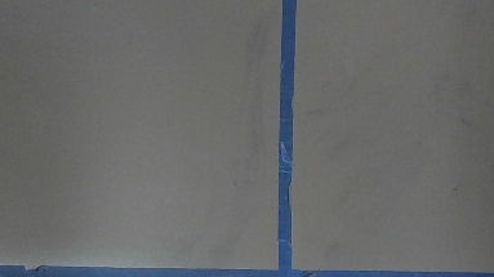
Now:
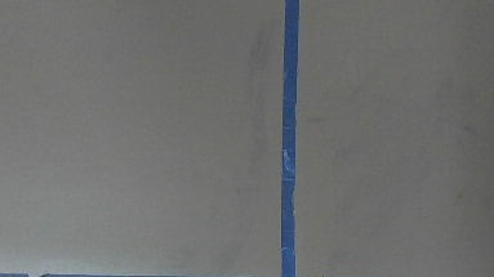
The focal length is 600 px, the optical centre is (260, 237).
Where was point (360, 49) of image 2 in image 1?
[357, 41]
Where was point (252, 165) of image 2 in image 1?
[249, 157]
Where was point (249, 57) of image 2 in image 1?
[247, 49]
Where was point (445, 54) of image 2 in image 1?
[442, 47]
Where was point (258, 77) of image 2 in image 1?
[256, 69]
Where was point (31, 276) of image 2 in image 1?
[28, 268]
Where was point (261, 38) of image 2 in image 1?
[258, 29]
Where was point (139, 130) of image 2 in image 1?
[137, 122]
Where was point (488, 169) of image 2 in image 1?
[484, 162]
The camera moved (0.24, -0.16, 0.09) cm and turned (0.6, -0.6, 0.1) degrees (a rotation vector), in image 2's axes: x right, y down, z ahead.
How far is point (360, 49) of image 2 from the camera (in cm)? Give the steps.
In image 1: (357, 41)
Lens distortion: small
Without the rotation = (357, 41) rotated by (-0.6, 0.6, -0.1) degrees = (363, 47)
Parallax in x = 363 - 360 = 3 px, too small to triangulate
Estimated depth ~ 42.9 cm
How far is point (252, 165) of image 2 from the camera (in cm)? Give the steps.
In image 1: (249, 157)
Lens distortion: small
Without the rotation = (249, 157) rotated by (-0.6, 0.6, -0.1) degrees = (255, 163)
Parallax in x = 255 - 252 = 3 px, too small to triangulate
Estimated depth ~ 43.5 cm
